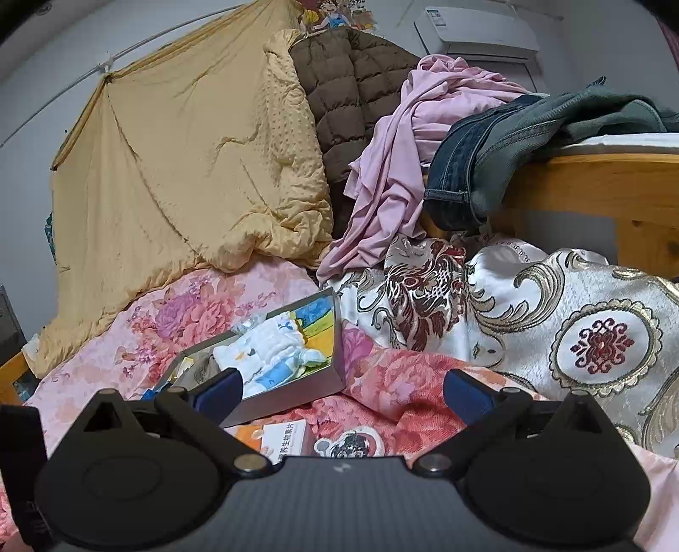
depth from camera for point [363, 152]
A rough figure will do. Reply in plain English. The distance between the camera and point [363, 152] comes out to 0.65 m.
I need to know: is point [267, 342] over 0.2 m from the camera? Yep.
Estimate depth: the small printed card at [281, 437]. A rough figure will do. Reply in plain English. From the viewpoint of this photo, the small printed card at [281, 437] is 0.27 m away.
